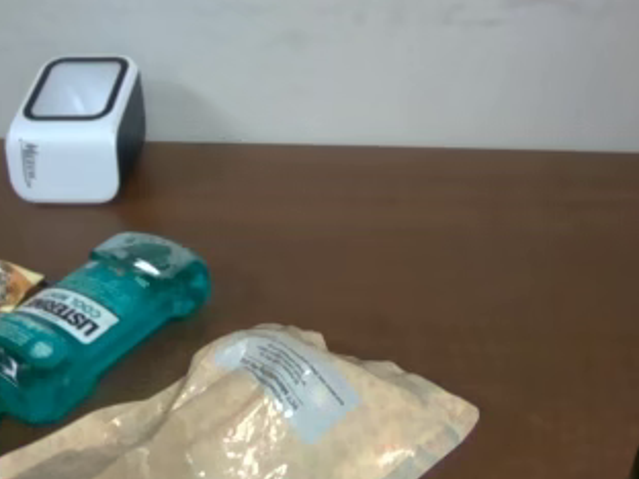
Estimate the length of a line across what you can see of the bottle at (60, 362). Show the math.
Physical size ≈ 6.0 cm
Endpoints: (23, 303), (83, 398)
Size in pixels = √((83 − 23)² + (398 − 303)²) = 112 px
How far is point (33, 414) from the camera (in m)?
0.319
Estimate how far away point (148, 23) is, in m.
0.592
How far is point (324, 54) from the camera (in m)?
0.589
